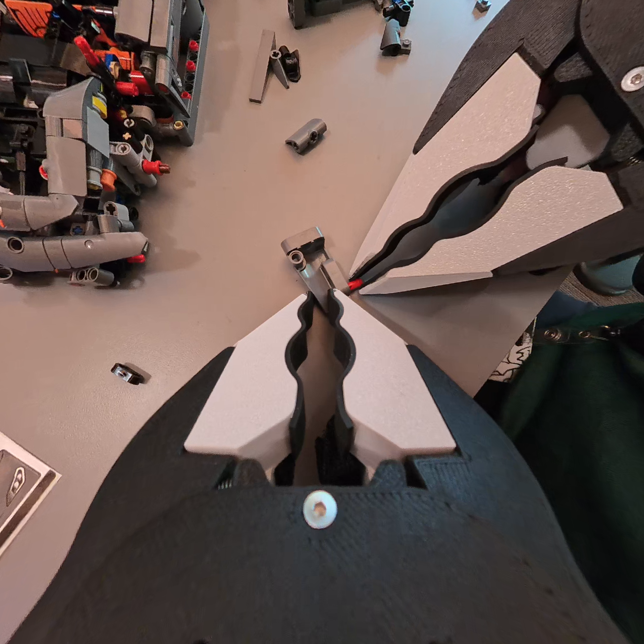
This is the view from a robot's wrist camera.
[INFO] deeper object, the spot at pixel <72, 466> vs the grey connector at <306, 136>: The grey connector at <306, 136>
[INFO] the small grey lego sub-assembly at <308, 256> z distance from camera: 15.7 centimeters
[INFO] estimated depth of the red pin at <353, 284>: 15.2 centimeters
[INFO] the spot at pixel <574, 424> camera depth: 12.5 centimeters
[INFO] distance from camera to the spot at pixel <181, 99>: 15.3 centimeters
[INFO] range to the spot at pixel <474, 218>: 17.0 centimeters
